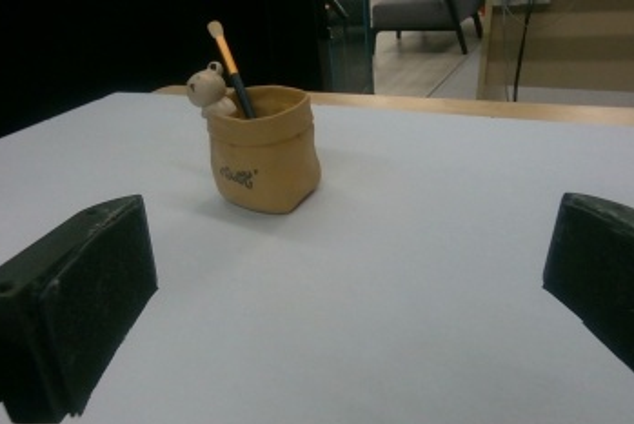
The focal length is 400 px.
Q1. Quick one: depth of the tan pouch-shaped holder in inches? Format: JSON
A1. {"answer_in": 11.0}

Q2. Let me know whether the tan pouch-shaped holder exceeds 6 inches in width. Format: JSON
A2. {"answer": false}

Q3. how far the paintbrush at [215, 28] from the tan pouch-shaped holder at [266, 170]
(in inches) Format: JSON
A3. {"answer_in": 5.1}

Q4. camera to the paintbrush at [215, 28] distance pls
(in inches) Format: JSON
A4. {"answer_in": 12.3}

